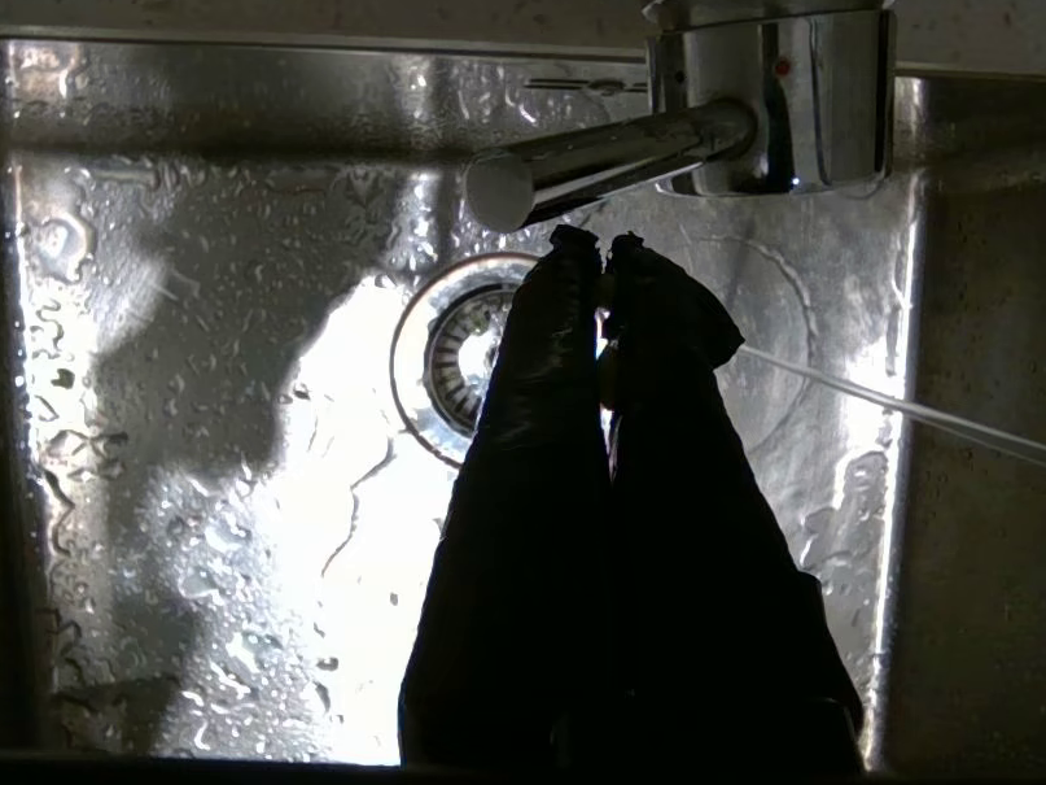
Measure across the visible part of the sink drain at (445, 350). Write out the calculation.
Physical size ≈ 10.0 cm
Opposite edges: (415, 435), (480, 256)
Apparent size = sqrt((480 - 415)^2 + (435 - 256)^2) = 190 px
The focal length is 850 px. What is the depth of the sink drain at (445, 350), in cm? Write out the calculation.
Depth = focal length * physical size / apparent size = 850 * 10.0 / 190 = 44.7 cm
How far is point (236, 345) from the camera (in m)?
0.417
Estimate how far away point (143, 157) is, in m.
0.389
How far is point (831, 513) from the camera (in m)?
0.500
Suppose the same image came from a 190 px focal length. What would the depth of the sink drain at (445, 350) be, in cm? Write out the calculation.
Depth = focal length * physical size / apparent size = 190 * 10.0 / 190 = 10.0 cm
